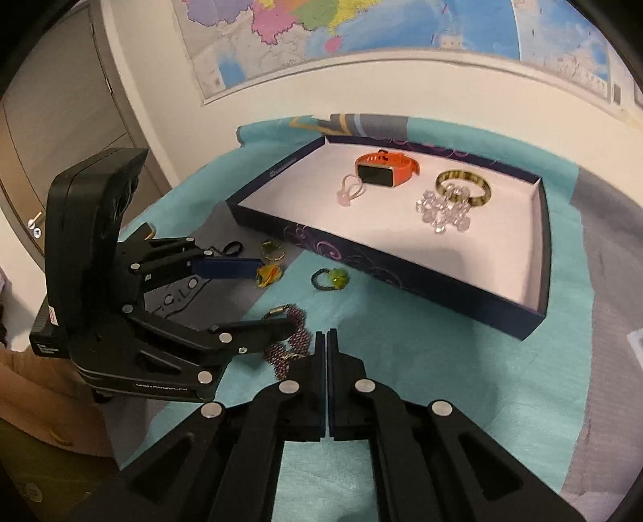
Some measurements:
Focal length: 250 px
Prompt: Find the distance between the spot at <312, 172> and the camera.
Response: Depth: 29.8 centimeters.

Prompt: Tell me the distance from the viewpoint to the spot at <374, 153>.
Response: It's about 27.2 centimeters away.

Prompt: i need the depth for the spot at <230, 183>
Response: Its depth is about 35.2 centimeters.

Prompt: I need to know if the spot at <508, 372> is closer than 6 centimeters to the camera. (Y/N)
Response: N

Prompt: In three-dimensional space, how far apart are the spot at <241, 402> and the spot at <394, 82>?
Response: Close to 41.8 centimeters.

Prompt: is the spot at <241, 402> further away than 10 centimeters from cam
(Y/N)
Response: Y

